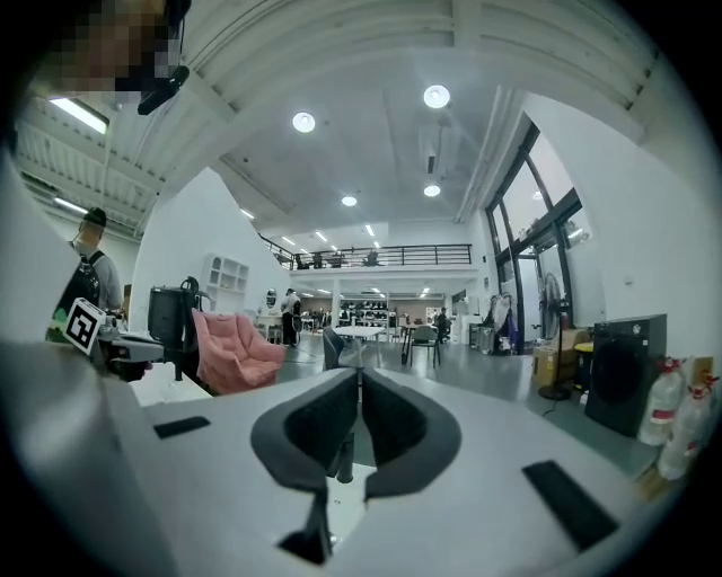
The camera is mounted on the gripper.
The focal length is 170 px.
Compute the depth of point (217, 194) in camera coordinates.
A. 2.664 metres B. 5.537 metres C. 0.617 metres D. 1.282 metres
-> A. 2.664 metres
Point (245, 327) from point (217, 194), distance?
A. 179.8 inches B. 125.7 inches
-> B. 125.7 inches
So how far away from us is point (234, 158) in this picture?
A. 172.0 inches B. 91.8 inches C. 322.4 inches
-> A. 172.0 inches
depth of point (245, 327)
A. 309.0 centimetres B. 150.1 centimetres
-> B. 150.1 centimetres
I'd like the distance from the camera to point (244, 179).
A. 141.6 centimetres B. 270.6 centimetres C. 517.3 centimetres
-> C. 517.3 centimetres
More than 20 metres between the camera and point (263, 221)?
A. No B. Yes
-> A. No
